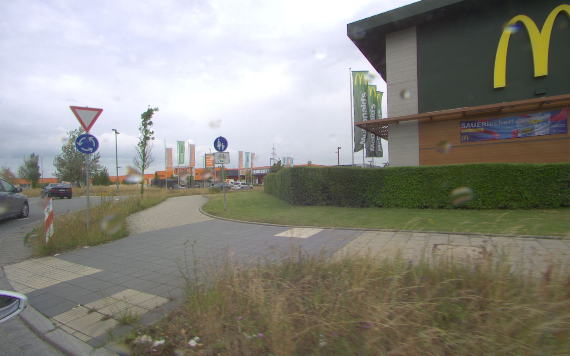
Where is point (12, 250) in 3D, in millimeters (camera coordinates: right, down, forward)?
(-6009, 1422, 6411)

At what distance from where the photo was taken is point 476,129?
14120 mm

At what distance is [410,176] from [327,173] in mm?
3227

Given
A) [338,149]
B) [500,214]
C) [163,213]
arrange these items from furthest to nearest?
[338,149] → [163,213] → [500,214]

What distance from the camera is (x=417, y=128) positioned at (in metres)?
15.5

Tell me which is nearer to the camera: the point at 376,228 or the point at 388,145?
the point at 376,228

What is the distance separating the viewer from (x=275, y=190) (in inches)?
793

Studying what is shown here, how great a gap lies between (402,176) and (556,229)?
4669mm

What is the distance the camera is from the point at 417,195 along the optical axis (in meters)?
10.0

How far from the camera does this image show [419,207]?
1006 cm

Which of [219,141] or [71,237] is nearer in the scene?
[71,237]

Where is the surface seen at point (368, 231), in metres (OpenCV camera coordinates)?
(1.99, 1.11, 6.96)

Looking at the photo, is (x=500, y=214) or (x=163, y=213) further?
(x=163, y=213)

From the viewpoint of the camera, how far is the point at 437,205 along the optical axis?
9.73 meters

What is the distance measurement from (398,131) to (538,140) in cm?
597

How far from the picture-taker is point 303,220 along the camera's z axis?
8.64 meters

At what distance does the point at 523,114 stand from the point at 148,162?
20674mm

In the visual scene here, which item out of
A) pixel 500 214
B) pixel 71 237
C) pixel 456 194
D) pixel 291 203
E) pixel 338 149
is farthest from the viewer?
pixel 338 149

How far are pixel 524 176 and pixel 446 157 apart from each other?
21.4 ft

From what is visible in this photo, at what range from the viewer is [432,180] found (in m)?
9.74

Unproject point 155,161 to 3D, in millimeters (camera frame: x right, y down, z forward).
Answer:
(-8827, -1435, 19767)

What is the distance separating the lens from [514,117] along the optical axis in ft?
43.8

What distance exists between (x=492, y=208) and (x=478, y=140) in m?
6.54
